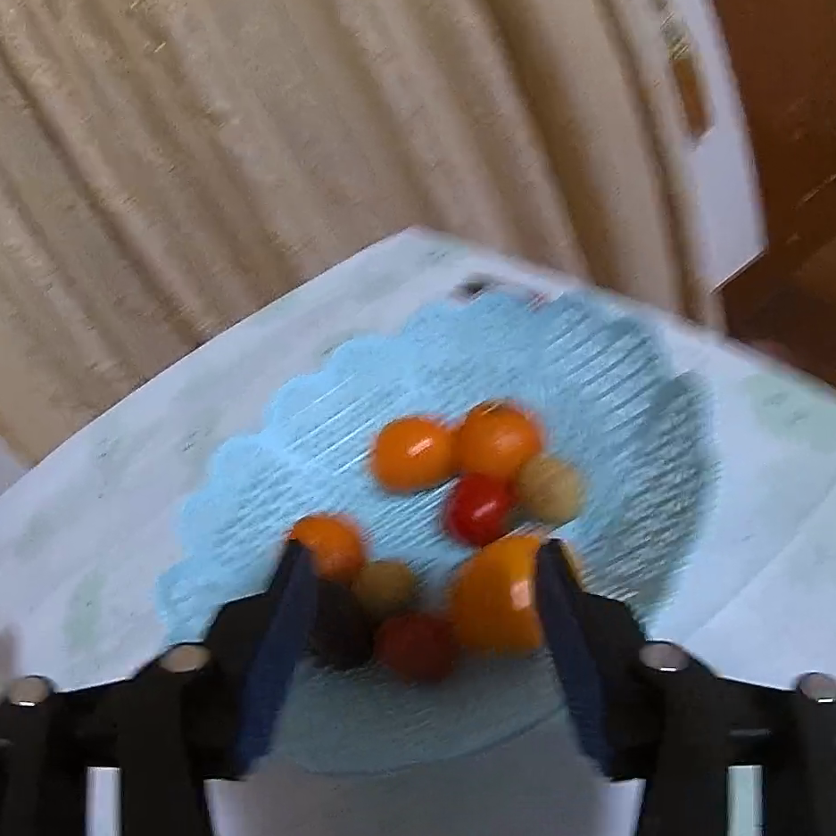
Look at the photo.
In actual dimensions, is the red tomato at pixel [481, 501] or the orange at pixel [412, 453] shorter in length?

red tomato

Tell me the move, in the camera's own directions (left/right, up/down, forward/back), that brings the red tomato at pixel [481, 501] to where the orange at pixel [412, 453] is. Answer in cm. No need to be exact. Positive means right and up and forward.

(-3, 2, 3)

